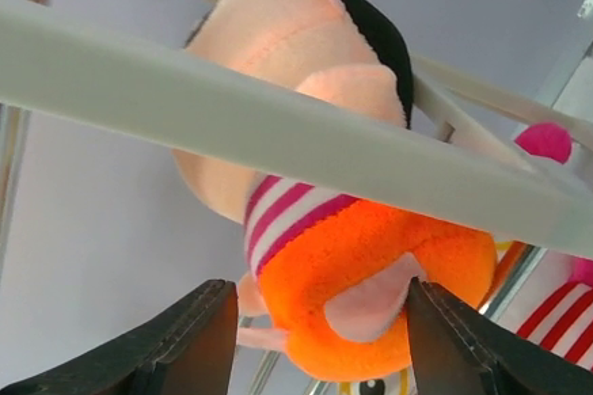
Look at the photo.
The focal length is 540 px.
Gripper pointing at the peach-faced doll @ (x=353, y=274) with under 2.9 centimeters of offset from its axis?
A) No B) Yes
B
